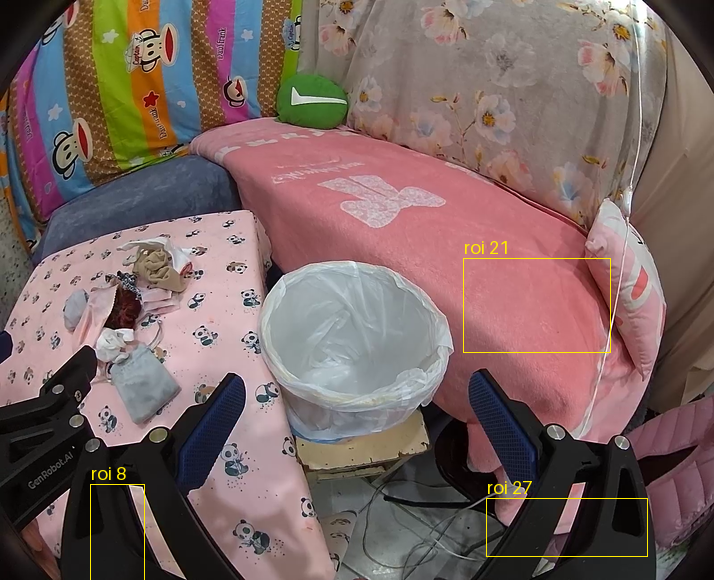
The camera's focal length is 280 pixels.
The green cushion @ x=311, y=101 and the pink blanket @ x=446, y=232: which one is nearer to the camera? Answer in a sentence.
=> From the camera's viewpoint, the closer of the green cushion @ x=311, y=101 and the pink blanket @ x=446, y=232 is the pink blanket.
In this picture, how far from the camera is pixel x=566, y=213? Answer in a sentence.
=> The distance between the camera and pixel x=566, y=213 comes out to 68.4 cm.
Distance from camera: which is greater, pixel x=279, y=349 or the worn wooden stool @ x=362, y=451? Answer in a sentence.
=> As for pixel x=279, y=349 and the worn wooden stool @ x=362, y=451, the farther away is the worn wooden stool @ x=362, y=451.
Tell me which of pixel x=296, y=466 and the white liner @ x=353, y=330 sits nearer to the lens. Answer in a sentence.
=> Of pixel x=296, y=466 and the white liner @ x=353, y=330, nearest the camera position is pixel x=296, y=466.
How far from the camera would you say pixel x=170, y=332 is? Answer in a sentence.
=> Pixel x=170, y=332 sits 30.7 cm from the camera.
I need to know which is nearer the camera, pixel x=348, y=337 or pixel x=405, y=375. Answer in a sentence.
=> Comparing how far pixel x=348, y=337 and pixel x=405, y=375 are from the camera, the nearer is pixel x=405, y=375.
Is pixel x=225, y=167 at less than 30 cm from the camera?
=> no
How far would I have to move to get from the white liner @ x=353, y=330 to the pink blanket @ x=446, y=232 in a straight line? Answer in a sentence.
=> Measured point to point, the white liner @ x=353, y=330 and the pink blanket @ x=446, y=232 are 26.4 cm apart.
